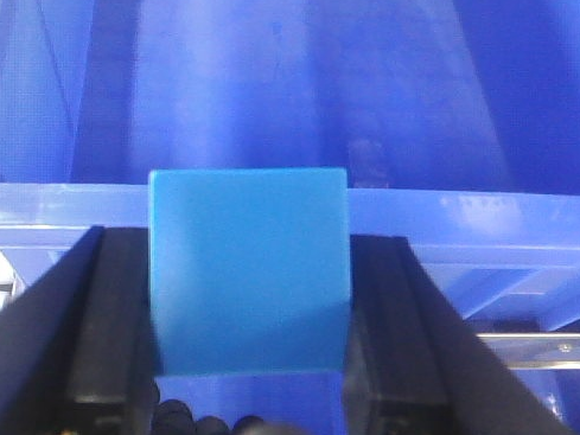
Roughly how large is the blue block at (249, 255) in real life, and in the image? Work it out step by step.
Actual span ≈ 3.5 cm
Edge pixels: (248, 171), (252, 372)
Apparent span = √((252 − 248)² + (372 − 171)²) = 201 px
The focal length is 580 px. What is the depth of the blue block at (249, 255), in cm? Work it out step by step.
Depth = focal length × actual span ÷ apparent span = 580 × 3.5 ÷ 201 = 10.1 cm
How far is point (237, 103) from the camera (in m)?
0.43
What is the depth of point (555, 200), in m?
0.21
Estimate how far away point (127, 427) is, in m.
0.08
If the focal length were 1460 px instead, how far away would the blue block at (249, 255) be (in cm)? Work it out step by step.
Depth = focal length × actual span ÷ apparent span = 1460 × 3.5 ÷ 201 = 25.4 cm
